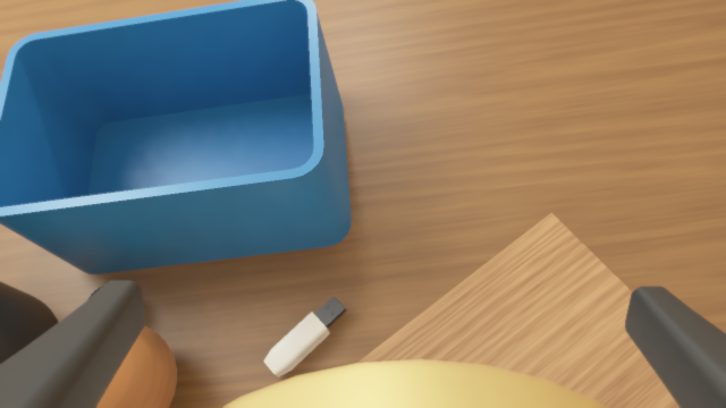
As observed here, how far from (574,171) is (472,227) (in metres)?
0.06

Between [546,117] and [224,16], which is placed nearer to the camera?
[224,16]

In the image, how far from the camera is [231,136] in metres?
0.32

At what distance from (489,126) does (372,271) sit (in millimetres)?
98

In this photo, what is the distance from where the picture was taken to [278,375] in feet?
0.85

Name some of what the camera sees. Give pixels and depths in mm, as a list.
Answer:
- plug (303, 338): 259 mm
- bin (175, 132): 325 mm

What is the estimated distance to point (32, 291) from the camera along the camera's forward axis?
0.978 feet

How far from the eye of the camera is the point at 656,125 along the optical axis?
293mm

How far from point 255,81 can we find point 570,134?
0.16 meters

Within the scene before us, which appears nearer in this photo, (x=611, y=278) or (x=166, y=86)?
(x=611, y=278)

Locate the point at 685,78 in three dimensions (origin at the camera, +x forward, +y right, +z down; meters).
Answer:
(0.302, 0.165, -0.064)

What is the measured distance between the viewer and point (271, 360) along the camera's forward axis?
0.846 feet

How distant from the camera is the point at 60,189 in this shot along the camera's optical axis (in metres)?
0.29

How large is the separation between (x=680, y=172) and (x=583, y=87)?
64 mm

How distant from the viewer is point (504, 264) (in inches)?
10.64

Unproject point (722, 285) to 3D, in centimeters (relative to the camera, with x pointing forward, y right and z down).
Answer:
(25.6, 15.6, 3.5)

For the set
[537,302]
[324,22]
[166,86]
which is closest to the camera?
[537,302]

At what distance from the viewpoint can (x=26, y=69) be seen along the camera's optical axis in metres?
0.28
